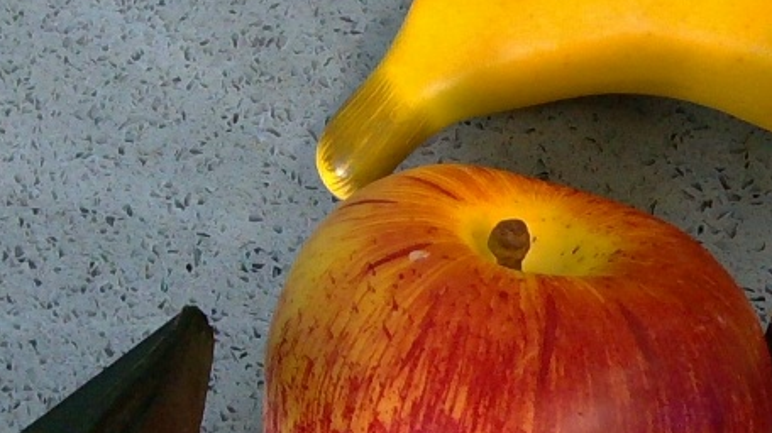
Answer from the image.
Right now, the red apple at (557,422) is 1.1 in from the gripper tips.
